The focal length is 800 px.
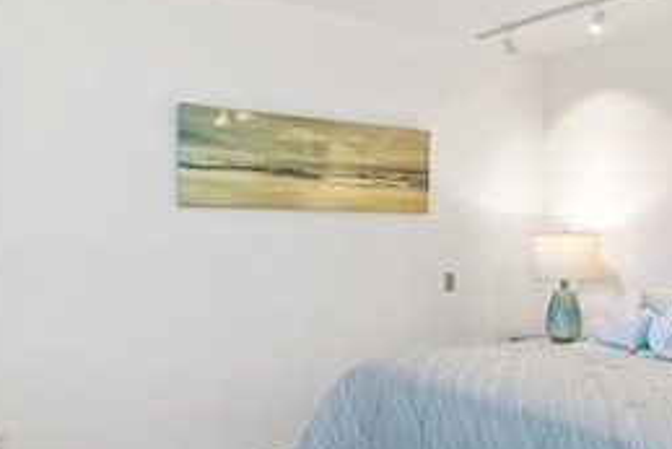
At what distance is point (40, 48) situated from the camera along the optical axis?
3.68 m

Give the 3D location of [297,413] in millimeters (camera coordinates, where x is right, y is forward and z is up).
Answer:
(-190, 4258, -1013)

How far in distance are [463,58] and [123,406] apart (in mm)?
2817

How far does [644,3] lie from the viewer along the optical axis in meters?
4.02

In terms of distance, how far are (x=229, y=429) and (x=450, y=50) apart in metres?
2.57

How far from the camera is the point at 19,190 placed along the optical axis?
3.61 m

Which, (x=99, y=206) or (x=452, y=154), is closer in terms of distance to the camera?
(x=99, y=206)

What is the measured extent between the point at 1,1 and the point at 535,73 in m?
3.19

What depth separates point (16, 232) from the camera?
361 cm

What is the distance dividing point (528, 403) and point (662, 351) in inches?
55.1

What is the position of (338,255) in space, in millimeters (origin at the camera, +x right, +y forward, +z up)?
(33, 4414, -177)

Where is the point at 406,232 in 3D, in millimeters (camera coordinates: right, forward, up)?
(428, 4669, -51)

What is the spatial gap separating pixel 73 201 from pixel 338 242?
1368mm

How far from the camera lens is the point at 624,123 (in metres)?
4.65

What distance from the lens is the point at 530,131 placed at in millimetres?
5225

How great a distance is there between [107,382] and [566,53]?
11.1 ft

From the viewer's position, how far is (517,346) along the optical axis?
362 cm

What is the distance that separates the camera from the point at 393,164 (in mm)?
4583

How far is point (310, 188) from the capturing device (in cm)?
428

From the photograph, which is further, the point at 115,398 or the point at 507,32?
the point at 507,32
